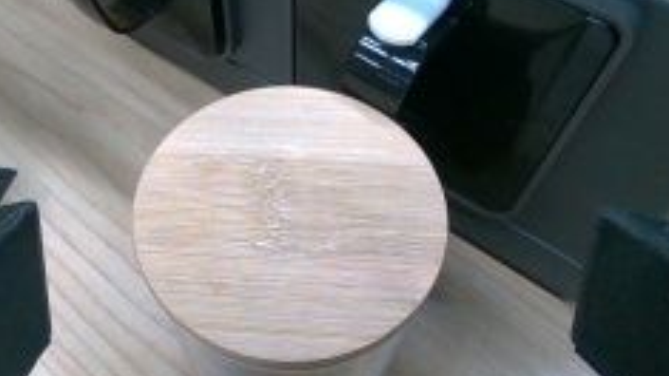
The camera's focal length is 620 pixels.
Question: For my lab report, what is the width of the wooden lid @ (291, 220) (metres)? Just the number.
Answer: 0.066

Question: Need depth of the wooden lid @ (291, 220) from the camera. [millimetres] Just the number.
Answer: 132

